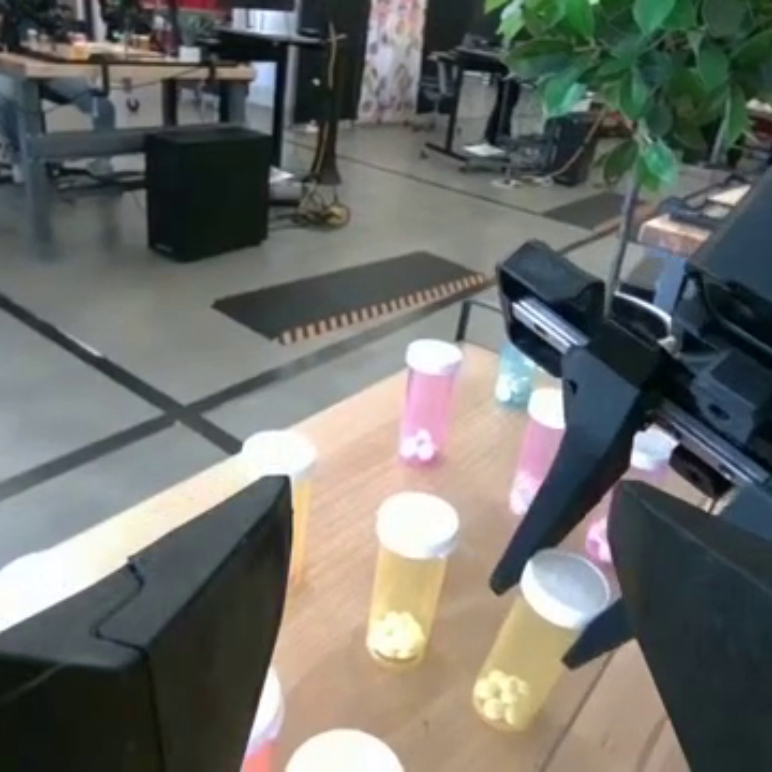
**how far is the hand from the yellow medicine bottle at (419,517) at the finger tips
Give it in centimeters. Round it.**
12 centimeters

